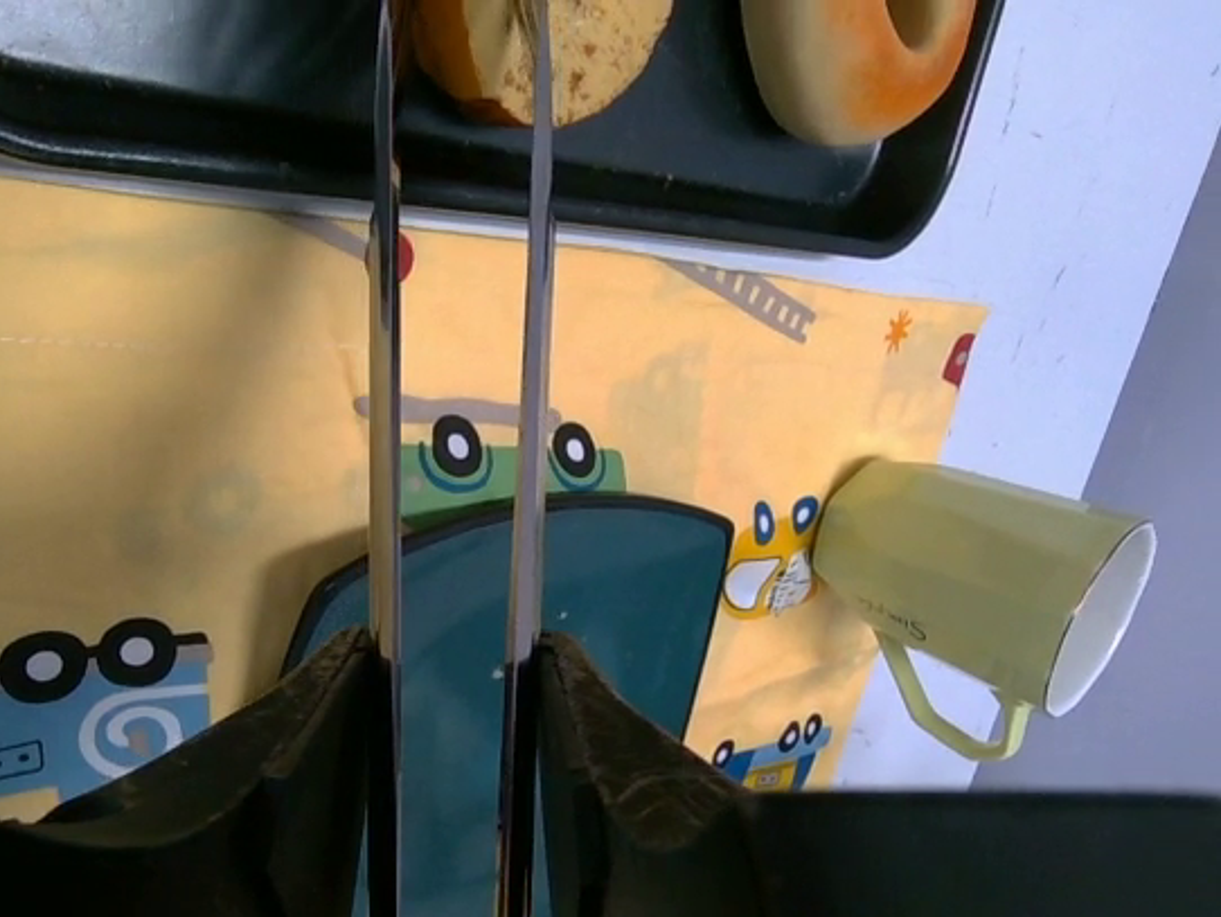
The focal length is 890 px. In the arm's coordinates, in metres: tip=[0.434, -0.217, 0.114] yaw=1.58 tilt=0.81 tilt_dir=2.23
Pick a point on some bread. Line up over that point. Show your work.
Bread: pixel (600, 46)
Spot straight below the gripper: (222, 496)
Error right in the image ≈ 0.095 m
Error up in the image ≈ 0.099 m
Image right, in the arm's axes = (cos(yaw), sin(yaw)) = (cos(1.58), sin(1.58)) = (-0.009, 1.000)
Image up, in the arm's axes = (-sin(yaw), cos(yaw)) = (-1.000, -0.009)
Move = error right × image right + error up × image up = 0.095 × (-0.009, 1.000) + 0.099 × (-1.000, -0.009) = (-0.100, 0.094) m
Goal = tip + move = (0.434, -0.217) + (-0.100, 0.094) = (0.334, -0.123) m
Distance to move = √((-0.100)² + 0.094²) = 0.137 m
Lined up already (within 0.02 m)? 0.137 ≥ 0.02, so no
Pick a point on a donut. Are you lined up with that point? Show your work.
Donut: pixel (854, 55)
Spot straight below the gripper: (222, 496)
Error right in the image ≈ 0.184 m
Error up in the image ≈ 0.100 m
Image right, in the arm's axes = (cos(yaw), sin(yaw)) = (cos(1.58), sin(1.58)) = (-0.009, 1.000)
Image up, in the arm's axes = (-sin(yaw), cos(yaw)) = (-1.000, -0.009)
Move = error right × image right + error up × image up = 0.184 × (-0.009, 1.000) + 0.100 × (-1.000, -0.009) = (-0.102, 0.183) m
Goal = tip + move = (0.434, -0.217) + (-0.102, 0.183) = (0.332, -0.034) m
Distance to move = √((-0.102)² + 0.183²) = 0.210 m
Lined up (within 0.02 m)? 0.210 ≥ 0.02, so no
